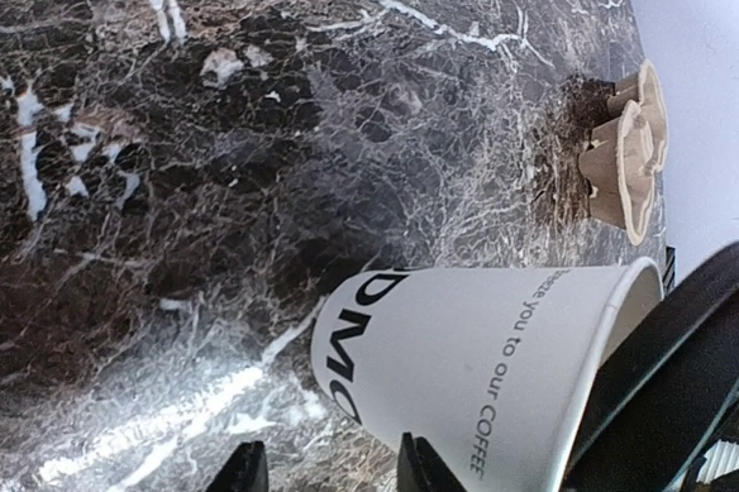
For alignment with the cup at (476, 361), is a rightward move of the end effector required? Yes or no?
Yes

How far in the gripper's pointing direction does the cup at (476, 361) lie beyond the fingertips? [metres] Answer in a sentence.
The gripper's remaining advance to be level with the cup at (476, 361) is 0.014 metres.

